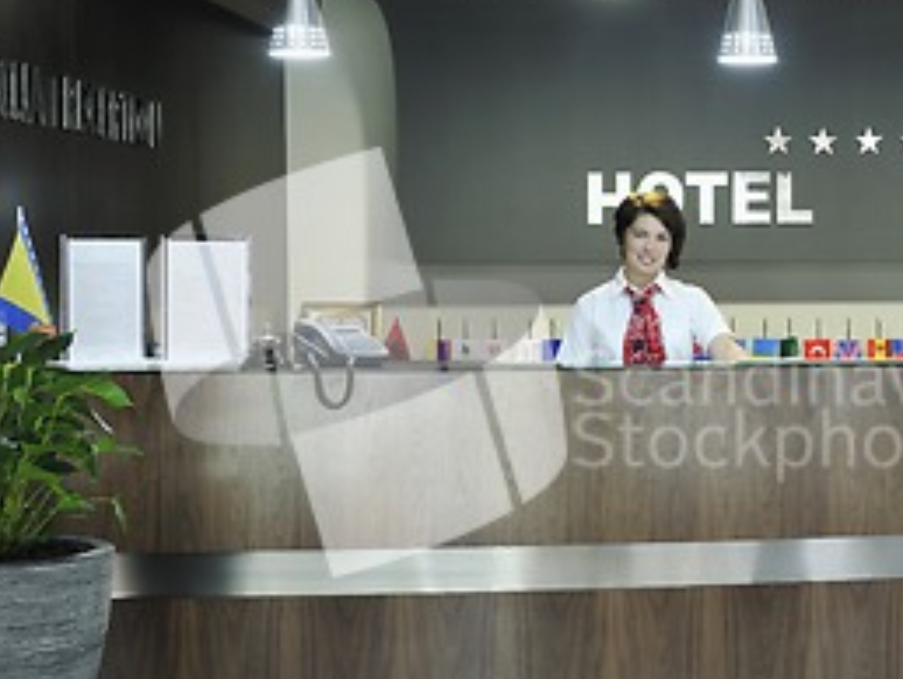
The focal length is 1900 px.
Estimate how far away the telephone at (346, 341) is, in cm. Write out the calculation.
Opposite edges: (292, 339), (387, 350)
Physical size across the line of sight ≈ 25.8 cm
Size in the image = √((387 - 292)² + (350 - 339)²) = 96 px
Distance from the camera = focal length × physical size / size in the image = 1900 × 25.8 / 96 = 510.6 cm
